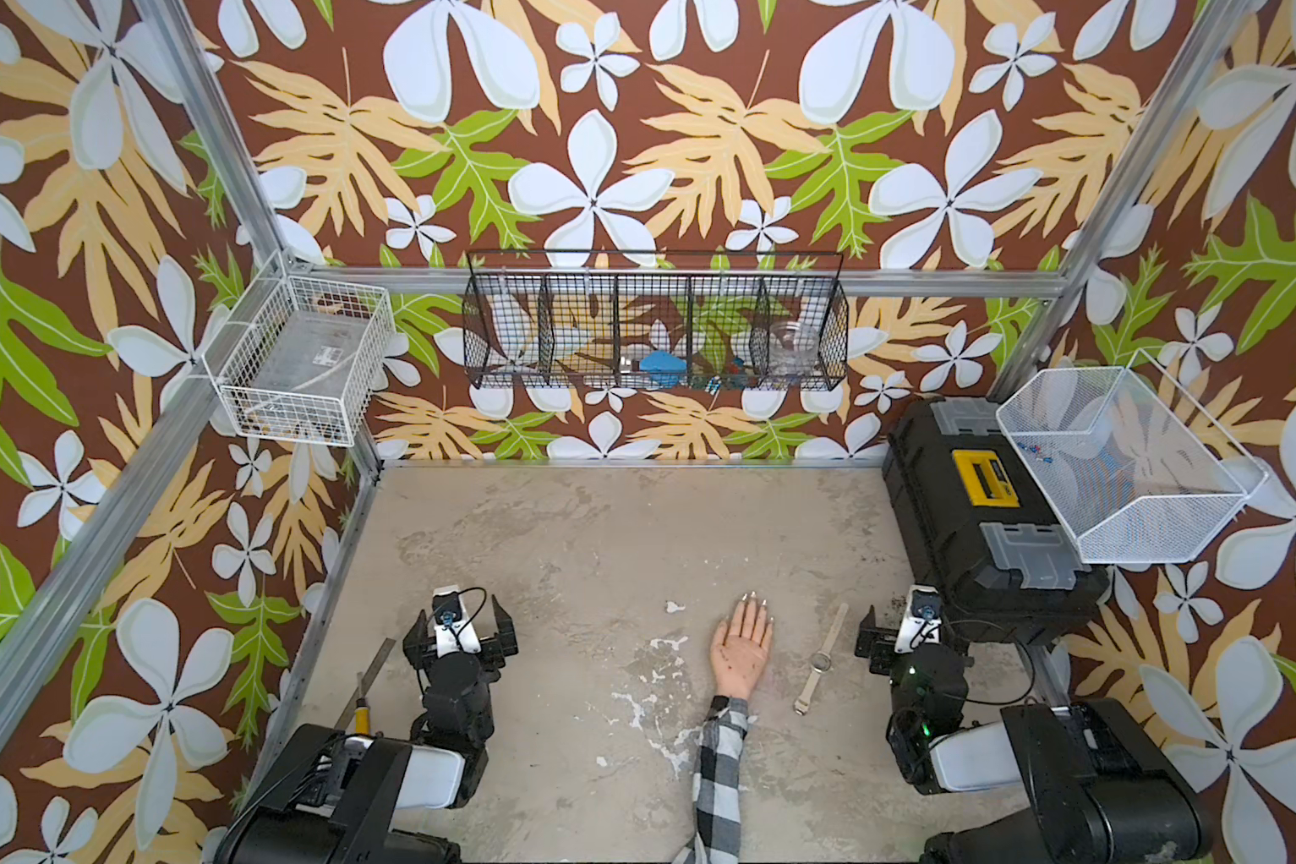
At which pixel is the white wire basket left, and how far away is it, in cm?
(298, 361), 86.6 cm
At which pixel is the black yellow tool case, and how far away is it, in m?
(992, 559), 0.869 m
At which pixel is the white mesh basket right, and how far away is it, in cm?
(1133, 469), 83.5 cm
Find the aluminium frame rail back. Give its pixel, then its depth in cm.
(445, 271), 94.9 cm
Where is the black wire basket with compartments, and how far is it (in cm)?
(594, 319), 100.1 cm
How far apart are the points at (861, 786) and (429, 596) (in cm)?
72.2
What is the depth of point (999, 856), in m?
0.582
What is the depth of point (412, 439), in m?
1.234
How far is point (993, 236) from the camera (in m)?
0.915
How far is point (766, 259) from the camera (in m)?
0.939
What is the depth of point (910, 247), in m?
0.926
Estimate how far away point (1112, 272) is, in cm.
89.2
